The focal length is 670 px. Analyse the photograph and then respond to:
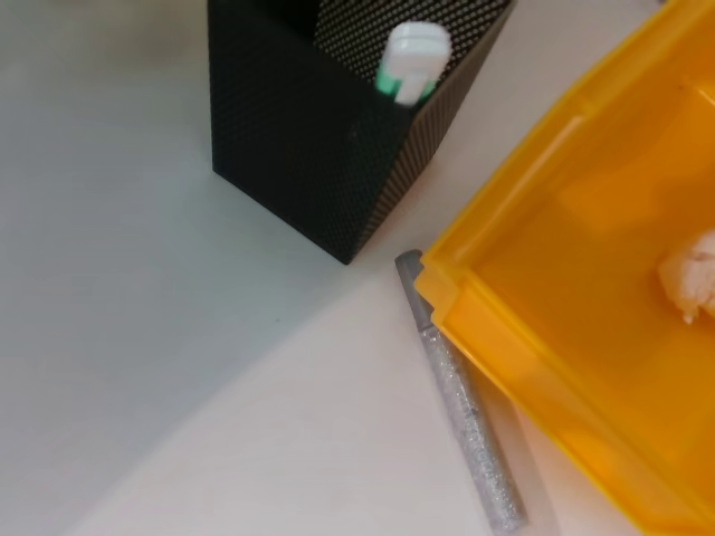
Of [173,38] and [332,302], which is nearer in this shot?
[332,302]

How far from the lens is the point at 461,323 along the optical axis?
23.5cm

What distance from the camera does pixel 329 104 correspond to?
0.198 meters

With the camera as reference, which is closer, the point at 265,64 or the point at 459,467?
the point at 265,64

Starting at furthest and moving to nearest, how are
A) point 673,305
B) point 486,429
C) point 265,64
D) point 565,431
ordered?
1. point 673,305
2. point 486,429
3. point 565,431
4. point 265,64

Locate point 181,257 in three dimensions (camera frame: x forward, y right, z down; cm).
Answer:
(26.6, -7.2, -0.5)

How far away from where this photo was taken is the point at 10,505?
22.2cm

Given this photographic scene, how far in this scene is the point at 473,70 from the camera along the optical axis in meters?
0.233

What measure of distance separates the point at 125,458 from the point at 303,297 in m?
0.086

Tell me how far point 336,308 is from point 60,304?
0.336 ft

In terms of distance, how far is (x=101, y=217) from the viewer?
266 millimetres

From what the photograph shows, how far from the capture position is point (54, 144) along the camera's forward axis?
0.274 meters

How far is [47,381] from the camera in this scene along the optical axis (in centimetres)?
23.9

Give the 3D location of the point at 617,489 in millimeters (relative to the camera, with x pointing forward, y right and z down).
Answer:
(234, 86, 75)

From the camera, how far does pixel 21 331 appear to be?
0.802 ft

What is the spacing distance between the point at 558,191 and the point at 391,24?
11.0 centimetres

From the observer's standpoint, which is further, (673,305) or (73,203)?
(673,305)

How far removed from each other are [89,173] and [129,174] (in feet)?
0.048

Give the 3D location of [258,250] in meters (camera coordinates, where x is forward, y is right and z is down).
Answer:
(0.274, -0.043, -0.008)

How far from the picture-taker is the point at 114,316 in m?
0.252

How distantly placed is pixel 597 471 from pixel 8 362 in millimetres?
208

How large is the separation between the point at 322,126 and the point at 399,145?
0.026 meters

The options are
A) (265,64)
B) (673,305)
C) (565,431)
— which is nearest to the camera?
(265,64)
